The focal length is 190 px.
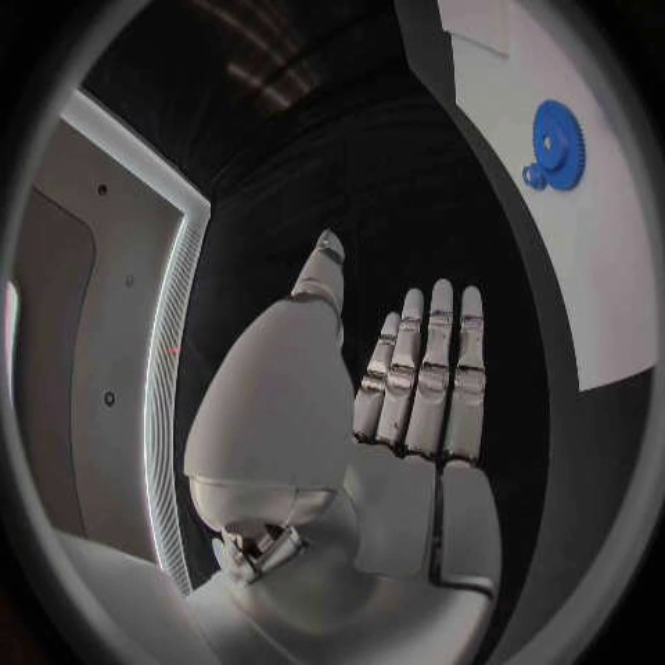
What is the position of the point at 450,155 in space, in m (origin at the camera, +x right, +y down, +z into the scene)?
(0.459, -0.564, 0.541)

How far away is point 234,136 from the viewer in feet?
2.995

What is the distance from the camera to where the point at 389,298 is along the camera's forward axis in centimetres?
56.0

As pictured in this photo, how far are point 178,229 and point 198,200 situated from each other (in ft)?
0.794

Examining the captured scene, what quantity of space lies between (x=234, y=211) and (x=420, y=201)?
43.31 inches

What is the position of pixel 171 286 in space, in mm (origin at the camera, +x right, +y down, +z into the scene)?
(-1171, -269, 1034)

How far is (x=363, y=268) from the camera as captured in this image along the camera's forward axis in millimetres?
616

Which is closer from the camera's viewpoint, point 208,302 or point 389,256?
point 389,256

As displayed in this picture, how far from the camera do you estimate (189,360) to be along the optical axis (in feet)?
3.251

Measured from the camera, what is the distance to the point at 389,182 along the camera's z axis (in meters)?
0.630

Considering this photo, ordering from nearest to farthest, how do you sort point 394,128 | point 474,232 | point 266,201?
1. point 474,232
2. point 394,128
3. point 266,201

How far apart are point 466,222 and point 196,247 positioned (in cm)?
162.1

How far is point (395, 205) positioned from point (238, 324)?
78.0cm

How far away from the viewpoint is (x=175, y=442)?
36.37 inches

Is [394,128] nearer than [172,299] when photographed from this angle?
Yes

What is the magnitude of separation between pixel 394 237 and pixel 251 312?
0.636 metres

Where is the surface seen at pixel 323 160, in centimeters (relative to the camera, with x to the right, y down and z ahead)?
(-5.9, -69.4, 79.7)

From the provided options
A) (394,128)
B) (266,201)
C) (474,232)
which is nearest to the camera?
(474,232)

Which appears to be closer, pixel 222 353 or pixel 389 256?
pixel 389 256

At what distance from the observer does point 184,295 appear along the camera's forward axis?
1.096m

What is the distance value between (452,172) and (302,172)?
0.705 meters

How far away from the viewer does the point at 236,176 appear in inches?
45.72

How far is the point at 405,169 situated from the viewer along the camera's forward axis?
24.12 inches
